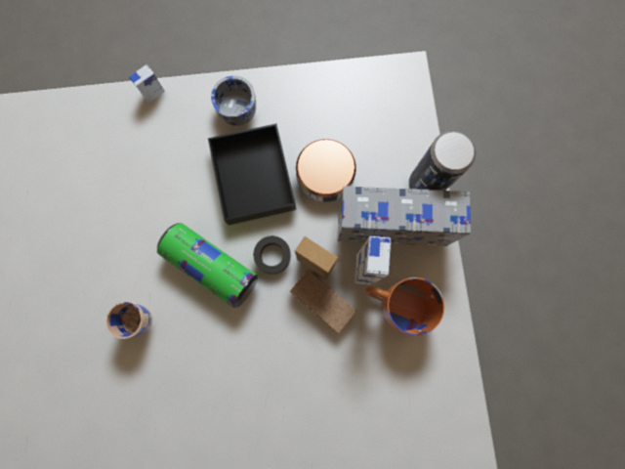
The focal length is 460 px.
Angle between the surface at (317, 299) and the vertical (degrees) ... 90
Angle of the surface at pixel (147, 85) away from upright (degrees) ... 1
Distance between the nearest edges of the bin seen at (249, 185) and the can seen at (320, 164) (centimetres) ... 1.0
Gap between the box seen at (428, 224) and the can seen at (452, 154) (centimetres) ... 1.1
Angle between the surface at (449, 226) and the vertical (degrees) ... 90
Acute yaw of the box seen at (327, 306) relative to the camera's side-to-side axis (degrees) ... 41
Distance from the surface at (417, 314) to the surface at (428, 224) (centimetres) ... 14.3
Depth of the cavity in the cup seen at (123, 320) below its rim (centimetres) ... 5.7
